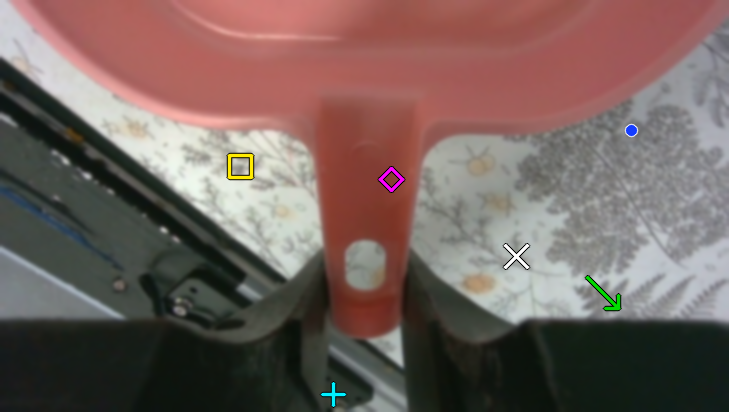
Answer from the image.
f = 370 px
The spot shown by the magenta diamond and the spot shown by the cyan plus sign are 31.0 cm apart.
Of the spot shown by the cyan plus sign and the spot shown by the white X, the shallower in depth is the spot shown by the white X.
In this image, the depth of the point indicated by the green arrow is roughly 25.9 cm.
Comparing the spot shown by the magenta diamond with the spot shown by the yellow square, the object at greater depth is the spot shown by the yellow square.
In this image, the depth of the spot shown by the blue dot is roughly 18.7 cm.
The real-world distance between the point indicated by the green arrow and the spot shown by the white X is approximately 9.0 cm.
